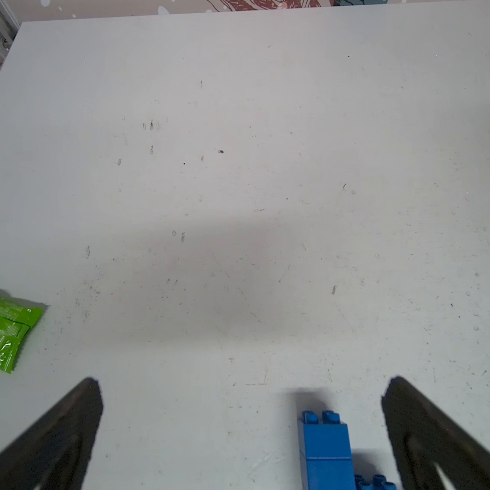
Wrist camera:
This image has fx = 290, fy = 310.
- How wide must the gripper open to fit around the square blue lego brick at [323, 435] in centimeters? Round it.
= 3
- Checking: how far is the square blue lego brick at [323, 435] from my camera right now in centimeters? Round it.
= 20
